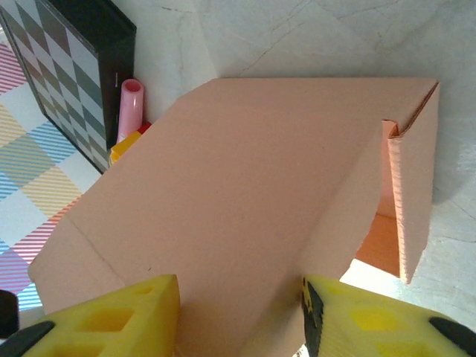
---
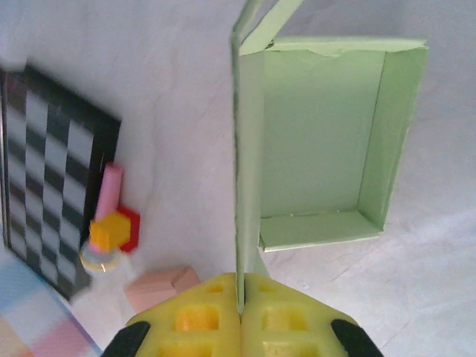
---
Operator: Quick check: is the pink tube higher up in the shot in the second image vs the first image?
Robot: no
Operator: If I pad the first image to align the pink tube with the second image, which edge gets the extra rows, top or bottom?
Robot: top
